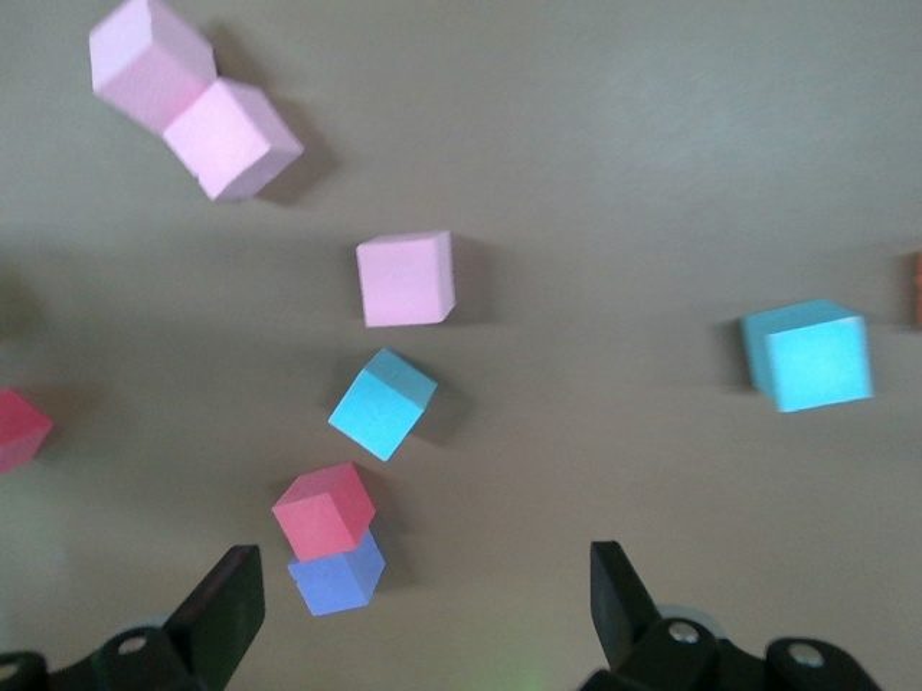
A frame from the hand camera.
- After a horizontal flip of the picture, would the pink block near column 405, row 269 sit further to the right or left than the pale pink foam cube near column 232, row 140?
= left
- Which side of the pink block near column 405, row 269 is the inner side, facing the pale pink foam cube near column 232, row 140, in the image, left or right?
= left
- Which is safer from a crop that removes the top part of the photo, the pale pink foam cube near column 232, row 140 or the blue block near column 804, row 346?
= the blue block
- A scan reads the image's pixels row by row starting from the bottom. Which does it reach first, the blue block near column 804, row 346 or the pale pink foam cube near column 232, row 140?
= the blue block
